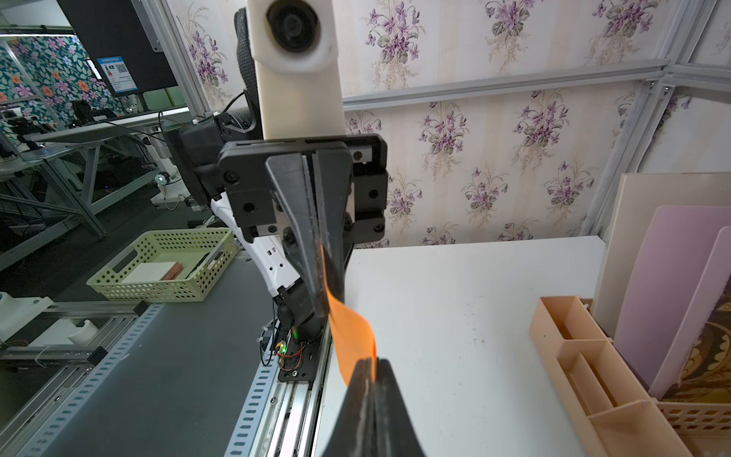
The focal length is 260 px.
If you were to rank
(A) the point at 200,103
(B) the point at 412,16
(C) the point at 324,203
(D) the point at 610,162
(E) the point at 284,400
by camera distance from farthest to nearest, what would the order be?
(D) the point at 610,162 > (A) the point at 200,103 > (B) the point at 412,16 > (E) the point at 284,400 > (C) the point at 324,203

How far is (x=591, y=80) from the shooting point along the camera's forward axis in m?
0.549

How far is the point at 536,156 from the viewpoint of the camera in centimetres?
66.9

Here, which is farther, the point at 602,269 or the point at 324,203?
the point at 602,269

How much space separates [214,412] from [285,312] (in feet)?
0.679

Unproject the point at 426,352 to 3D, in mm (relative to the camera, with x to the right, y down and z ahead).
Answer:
(116, 230, 506)

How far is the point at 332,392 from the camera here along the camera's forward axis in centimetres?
46.6

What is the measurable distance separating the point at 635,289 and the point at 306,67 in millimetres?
478

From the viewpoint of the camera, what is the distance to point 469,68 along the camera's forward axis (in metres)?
0.570

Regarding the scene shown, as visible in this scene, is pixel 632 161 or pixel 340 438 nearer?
pixel 340 438

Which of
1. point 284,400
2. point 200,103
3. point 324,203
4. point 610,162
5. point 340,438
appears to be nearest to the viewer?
point 340,438

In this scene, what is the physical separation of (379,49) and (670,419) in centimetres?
74.4

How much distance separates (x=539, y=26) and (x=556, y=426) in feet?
2.250

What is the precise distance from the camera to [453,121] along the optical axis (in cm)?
63.2

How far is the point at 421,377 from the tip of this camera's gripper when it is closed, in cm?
43.8

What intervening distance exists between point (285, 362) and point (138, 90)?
718 millimetres

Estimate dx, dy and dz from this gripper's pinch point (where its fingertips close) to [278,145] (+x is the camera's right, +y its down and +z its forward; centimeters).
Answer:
(-5.2, -9.4, 5.1)

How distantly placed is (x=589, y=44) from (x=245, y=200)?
74.5 centimetres

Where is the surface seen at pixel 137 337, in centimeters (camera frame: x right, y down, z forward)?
(-54.4, 24.3, 60.3)

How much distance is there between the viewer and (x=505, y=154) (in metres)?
0.668

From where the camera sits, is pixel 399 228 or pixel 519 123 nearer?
pixel 519 123

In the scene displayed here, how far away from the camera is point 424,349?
511 millimetres

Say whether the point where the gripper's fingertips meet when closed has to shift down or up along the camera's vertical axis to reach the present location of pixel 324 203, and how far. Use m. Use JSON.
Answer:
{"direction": "up", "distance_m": 0.061}

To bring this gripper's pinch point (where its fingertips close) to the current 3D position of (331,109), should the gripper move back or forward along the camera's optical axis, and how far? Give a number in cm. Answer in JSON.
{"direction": "forward", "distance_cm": 5.6}

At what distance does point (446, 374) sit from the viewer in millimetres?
469

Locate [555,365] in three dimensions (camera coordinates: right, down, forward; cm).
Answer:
(31.2, 21.5, 42.6)

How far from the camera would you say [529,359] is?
18.63 inches
